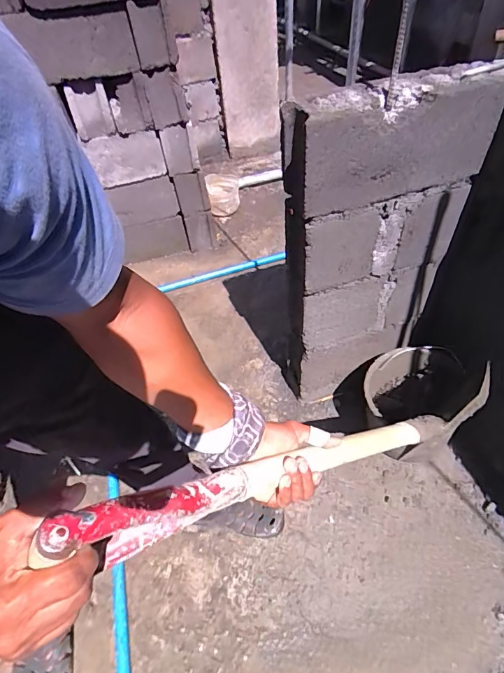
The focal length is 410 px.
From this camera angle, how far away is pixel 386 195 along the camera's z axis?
2.604 feet

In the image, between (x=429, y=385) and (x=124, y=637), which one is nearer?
(x=124, y=637)

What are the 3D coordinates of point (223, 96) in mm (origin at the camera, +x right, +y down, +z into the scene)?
(-152, -1285, 2058)

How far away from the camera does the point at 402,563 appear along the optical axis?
1.006 meters

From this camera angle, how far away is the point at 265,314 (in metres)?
1.497

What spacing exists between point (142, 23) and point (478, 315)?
125.9cm

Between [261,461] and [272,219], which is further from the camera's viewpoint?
[272,219]

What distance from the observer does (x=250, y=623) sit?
0.952 meters

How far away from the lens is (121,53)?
118.9 cm

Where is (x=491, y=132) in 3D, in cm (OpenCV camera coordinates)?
(46.6, -39.8, 76.3)

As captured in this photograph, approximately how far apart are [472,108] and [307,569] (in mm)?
1041

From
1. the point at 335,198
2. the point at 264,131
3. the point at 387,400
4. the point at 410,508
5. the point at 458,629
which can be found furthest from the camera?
the point at 264,131

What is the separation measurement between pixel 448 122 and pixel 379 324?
0.520 metres

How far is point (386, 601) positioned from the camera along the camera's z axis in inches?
37.83

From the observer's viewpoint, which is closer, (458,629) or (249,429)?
(249,429)

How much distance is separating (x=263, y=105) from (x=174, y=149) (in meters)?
0.924

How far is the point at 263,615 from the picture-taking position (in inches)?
37.75

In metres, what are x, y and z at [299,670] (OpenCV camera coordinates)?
(0.097, 0.681, 0.900)

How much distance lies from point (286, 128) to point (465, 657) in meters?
1.111

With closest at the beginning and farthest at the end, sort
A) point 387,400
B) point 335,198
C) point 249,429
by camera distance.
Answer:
1. point 249,429
2. point 335,198
3. point 387,400

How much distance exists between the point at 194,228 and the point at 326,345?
36.92 inches

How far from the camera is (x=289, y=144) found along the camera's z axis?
2.454 feet

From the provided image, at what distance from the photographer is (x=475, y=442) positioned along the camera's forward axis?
3.574 feet
